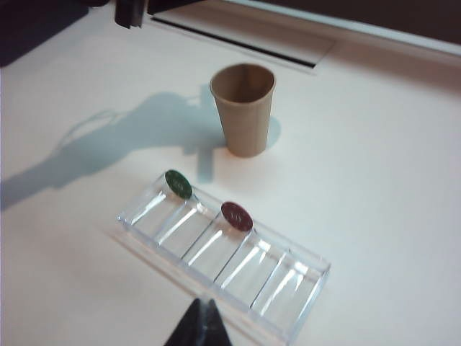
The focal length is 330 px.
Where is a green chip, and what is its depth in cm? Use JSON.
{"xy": [176, 180], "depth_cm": 36.2}
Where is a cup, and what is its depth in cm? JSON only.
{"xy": [242, 86], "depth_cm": 40.0}
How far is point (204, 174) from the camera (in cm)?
40.3
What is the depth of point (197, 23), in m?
0.654
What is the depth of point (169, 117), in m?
0.478
